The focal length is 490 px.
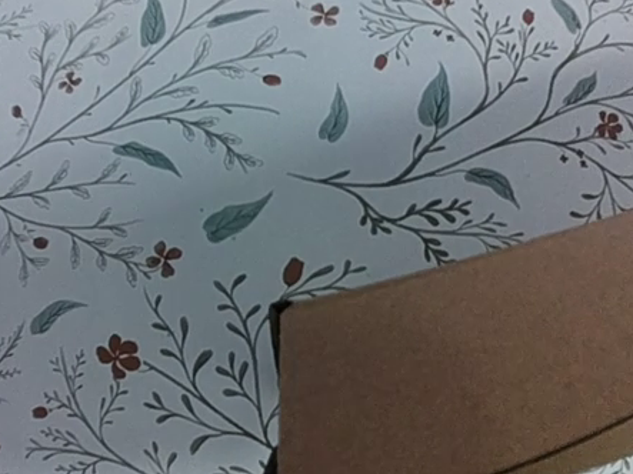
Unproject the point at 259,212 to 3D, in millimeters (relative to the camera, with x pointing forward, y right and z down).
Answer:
(198, -23, -10)

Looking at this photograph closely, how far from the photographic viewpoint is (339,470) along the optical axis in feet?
0.223

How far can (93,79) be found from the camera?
0.210 metres

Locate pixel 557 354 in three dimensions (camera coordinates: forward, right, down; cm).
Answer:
(7.7, 4.2, 2.1)

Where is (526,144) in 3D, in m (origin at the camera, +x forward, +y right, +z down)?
(0.201, 0.094, -0.040)

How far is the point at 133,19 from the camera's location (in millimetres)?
215

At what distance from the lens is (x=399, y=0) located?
0.213 metres

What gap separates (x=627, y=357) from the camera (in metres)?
0.073

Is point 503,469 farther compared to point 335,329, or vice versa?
point 335,329

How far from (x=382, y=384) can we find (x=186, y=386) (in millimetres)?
132

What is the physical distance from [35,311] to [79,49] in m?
0.131

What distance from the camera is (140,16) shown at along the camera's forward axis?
0.704ft

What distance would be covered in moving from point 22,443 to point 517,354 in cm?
21.5

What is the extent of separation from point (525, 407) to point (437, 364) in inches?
0.66

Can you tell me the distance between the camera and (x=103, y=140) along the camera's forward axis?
205 millimetres

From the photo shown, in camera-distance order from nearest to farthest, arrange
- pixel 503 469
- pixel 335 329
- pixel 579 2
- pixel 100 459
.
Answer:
pixel 503 469 < pixel 335 329 < pixel 100 459 < pixel 579 2

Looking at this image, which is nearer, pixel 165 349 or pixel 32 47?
pixel 165 349

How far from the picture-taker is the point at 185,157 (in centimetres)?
20.3

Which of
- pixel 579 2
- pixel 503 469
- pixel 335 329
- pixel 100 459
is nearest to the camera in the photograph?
pixel 503 469

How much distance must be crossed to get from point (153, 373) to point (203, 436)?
0.033 m

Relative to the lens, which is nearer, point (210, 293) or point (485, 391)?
point (485, 391)

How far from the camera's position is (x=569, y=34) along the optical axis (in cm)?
20.9

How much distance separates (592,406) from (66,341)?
199mm
